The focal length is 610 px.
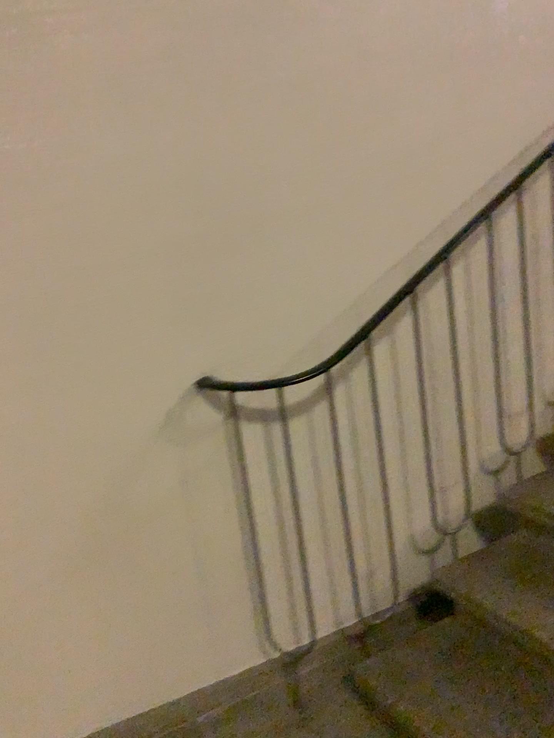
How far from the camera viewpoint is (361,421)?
2008 millimetres

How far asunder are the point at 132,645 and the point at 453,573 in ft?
3.20

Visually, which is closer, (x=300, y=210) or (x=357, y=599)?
(x=300, y=210)

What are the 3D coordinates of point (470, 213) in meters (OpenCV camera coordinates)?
(0.66, -0.50, 2.08)

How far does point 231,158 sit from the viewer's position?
5.63ft

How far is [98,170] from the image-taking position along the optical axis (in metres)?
1.58

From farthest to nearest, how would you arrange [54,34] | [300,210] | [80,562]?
[300,210], [80,562], [54,34]

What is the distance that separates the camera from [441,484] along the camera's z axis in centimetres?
220

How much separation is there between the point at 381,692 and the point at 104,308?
1277 millimetres

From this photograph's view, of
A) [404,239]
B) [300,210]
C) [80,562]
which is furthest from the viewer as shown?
[404,239]

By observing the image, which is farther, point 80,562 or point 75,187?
point 80,562

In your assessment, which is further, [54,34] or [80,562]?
[80,562]

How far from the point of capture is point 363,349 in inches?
77.8

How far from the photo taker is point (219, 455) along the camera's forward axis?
1.82m

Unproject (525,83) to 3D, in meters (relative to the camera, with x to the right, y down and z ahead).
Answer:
(0.85, -0.95, 2.10)

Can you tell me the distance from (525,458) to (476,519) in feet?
1.00

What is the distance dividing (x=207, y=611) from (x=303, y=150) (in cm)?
142

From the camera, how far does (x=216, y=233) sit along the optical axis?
173 centimetres

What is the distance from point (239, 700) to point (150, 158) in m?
1.61

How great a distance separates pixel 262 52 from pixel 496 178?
915mm

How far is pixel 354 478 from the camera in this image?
6.66 ft

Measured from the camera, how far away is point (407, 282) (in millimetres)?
2006

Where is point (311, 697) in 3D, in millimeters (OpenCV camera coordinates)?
(109, 1020, 1859)
